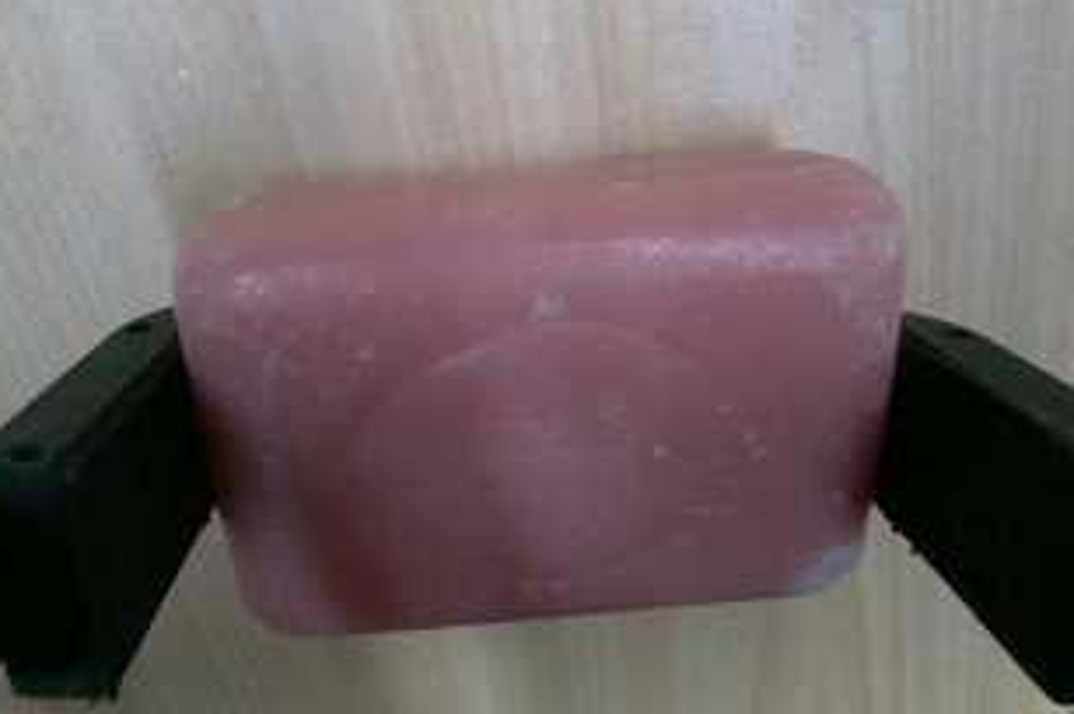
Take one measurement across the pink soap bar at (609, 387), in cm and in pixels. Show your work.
Actual size ≈ 6.7 cm
Edge pixels: (204, 422), (891, 363)
Size in pixels = √((891 - 204)² + (422 - 363)²) = 690 px
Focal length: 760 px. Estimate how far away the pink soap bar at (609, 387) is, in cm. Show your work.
Depth = focal length × actual size / size in pixels = 760 × 6.7 / 690 = 7.4 cm
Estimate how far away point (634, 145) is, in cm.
9.8
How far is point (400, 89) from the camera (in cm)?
9.5
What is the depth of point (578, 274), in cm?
6.7
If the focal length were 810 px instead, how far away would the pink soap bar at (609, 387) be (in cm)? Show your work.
Depth = focal length × actual size / size in pixels = 810 × 6.7 / 690 = 7.9 cm
